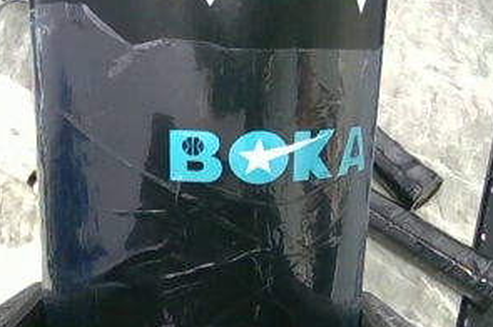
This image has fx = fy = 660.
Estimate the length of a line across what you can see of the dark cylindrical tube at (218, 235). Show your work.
True size ≈ 5.7 cm
Edges: (44, 235), (365, 235)
Apparent size = 365 − 44 = 321 px
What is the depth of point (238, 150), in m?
0.097
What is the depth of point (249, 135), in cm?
9.7
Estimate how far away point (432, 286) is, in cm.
40.1
